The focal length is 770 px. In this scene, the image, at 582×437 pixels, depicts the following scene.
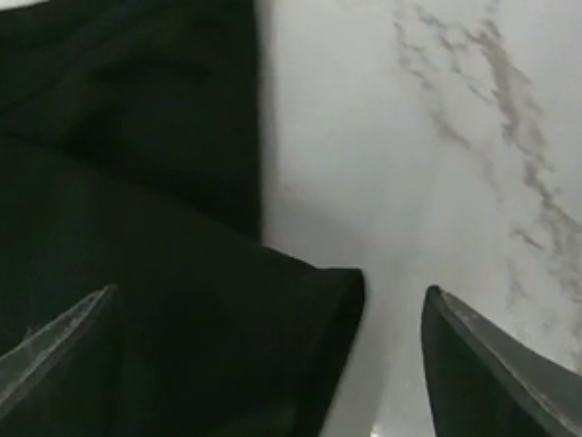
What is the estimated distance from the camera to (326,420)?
18.8 centimetres

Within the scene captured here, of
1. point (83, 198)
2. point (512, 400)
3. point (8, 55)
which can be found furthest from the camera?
point (8, 55)

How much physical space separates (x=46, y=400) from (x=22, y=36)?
0.148 metres

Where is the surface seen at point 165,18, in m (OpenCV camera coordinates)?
(-0.032, -0.050, 0.192)

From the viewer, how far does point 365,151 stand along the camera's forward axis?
0.603 feet

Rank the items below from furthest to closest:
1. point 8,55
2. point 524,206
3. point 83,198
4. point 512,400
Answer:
point 8,55 > point 83,198 > point 524,206 > point 512,400

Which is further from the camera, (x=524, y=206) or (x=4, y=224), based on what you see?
(x=4, y=224)

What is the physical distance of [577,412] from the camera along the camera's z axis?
3.45 inches

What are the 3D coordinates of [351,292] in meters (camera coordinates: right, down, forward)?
(0.014, 0.018, 0.183)

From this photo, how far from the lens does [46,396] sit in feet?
0.336

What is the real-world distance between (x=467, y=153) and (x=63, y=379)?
0.340 ft

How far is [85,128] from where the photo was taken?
200mm

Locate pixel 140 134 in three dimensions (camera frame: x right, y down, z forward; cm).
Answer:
(-3.9, -2.2, 19.7)

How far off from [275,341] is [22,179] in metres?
0.078

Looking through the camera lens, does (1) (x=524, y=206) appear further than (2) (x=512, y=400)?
Yes

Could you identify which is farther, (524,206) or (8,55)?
(8,55)

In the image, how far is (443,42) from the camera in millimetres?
176

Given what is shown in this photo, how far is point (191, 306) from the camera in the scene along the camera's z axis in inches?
7.10

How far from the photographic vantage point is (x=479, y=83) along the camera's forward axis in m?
0.172

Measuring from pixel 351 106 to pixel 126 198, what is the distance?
6.0 cm

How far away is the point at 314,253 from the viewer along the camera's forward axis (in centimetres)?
19.0

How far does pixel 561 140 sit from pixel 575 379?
79 millimetres
